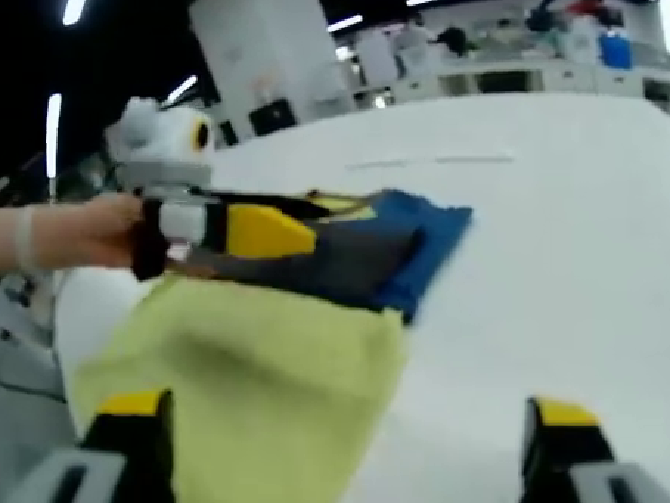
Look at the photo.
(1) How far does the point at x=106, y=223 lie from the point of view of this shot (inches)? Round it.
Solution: 8 in
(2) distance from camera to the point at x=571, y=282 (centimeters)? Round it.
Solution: 18 cm
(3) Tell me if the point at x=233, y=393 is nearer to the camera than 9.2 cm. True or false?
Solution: false
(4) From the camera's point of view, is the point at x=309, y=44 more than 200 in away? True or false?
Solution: false
